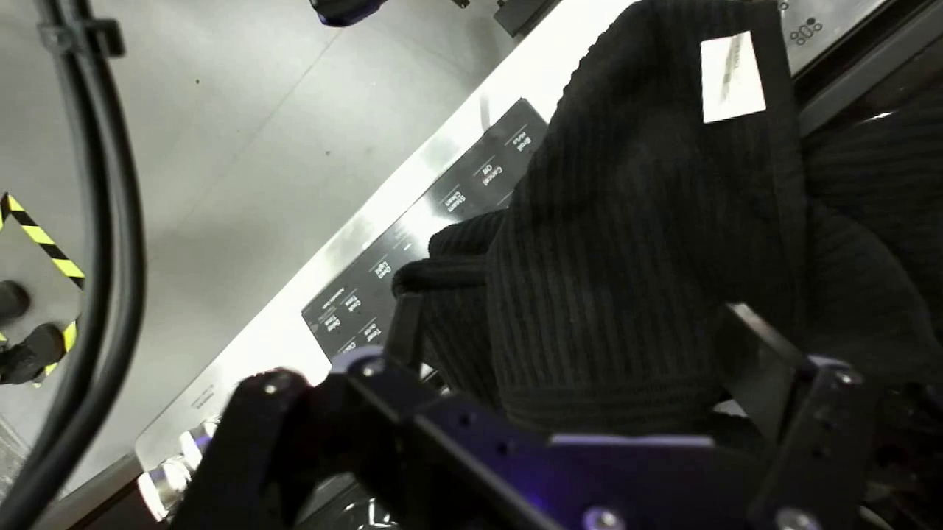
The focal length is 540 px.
the white tag length estimate:
39mm
the white tag compared to the dark control panel, nearer:
The white tag
estimated 3D distance, the white tag at pixel (732,77) to the black ribbed cloth at pixel (626,257):
108mm
